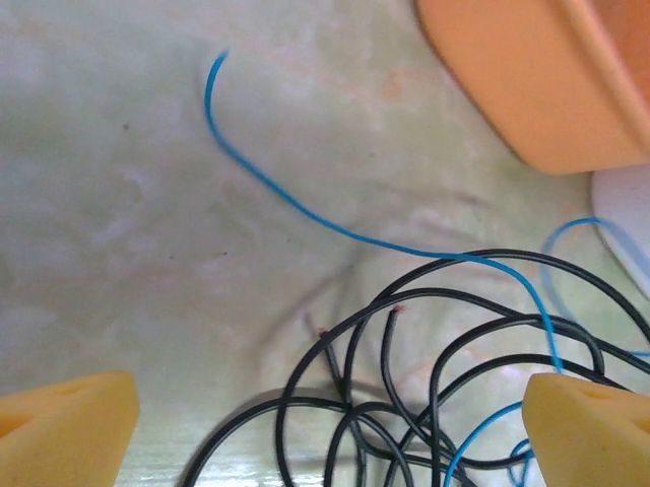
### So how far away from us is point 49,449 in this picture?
6.3 cm

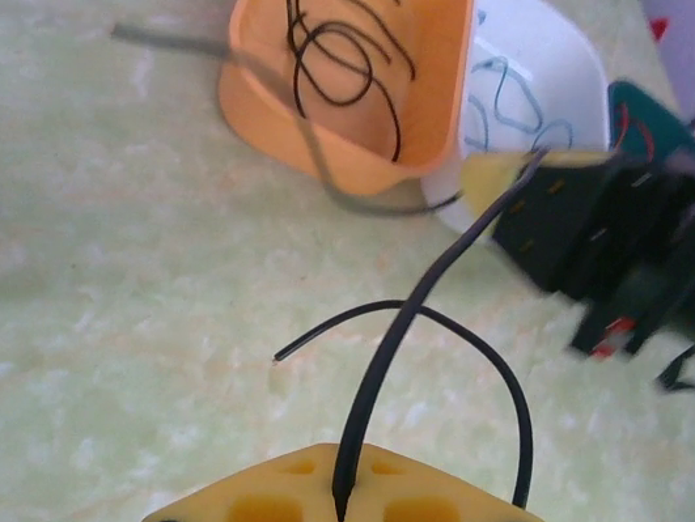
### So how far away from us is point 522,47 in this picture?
51.8 cm

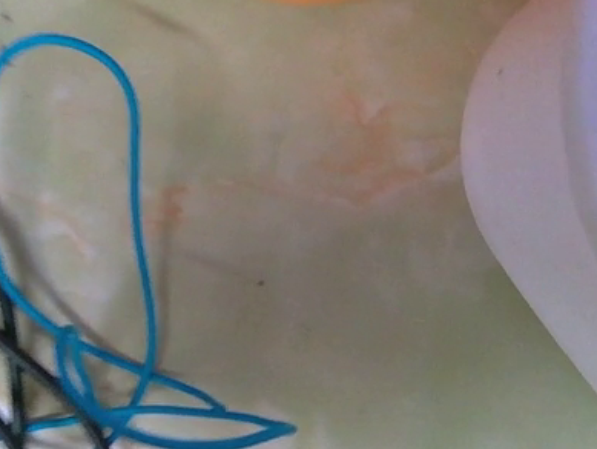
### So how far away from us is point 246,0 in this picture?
13.9 cm

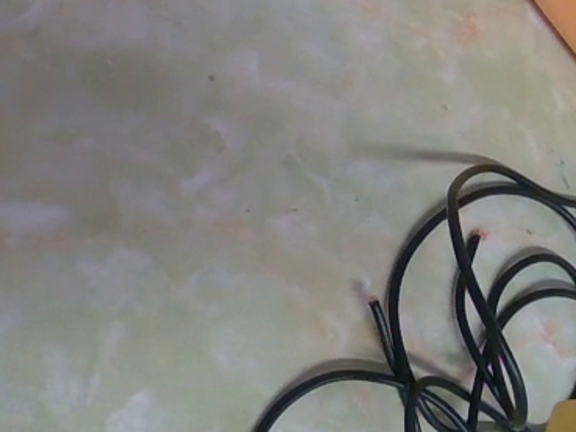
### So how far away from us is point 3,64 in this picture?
14.9 cm

